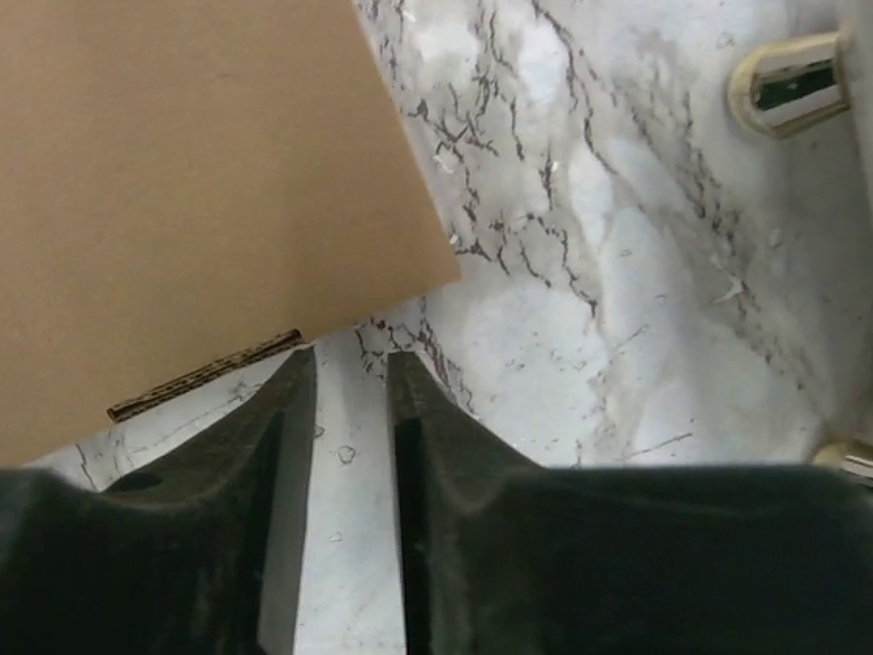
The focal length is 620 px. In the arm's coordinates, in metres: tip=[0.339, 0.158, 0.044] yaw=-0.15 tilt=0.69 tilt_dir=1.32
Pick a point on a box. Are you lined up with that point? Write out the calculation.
Box: pixel (112, 142)
Where the gripper would land if lowered vertically: (345, 328)
Gap right in the image: about -0.054 m
Gap up in the image: about 0.051 m
Image right, in the arm's axes = (cos(yaw), sin(yaw)) = (cos(-0.15), sin(-0.15)) = (0.989, -0.149)
Image up, in the arm's axes = (-sin(yaw), cos(yaw)) = (0.149, 0.989)
Move = gap right * image right + gap up * image up = -0.054 * (0.989, -0.149) + 0.051 * (0.149, 0.989) = (-0.046, 0.058) m
Target = tip + move = (0.339, 0.158) + (-0.046, 0.058) = (0.293, 0.216) m
Length of the move = sqrt((-0.046)^2 + 0.058^2) = 0.074 m
Lined up (within 0.02 m)? 0.074 >= 0.02, so no
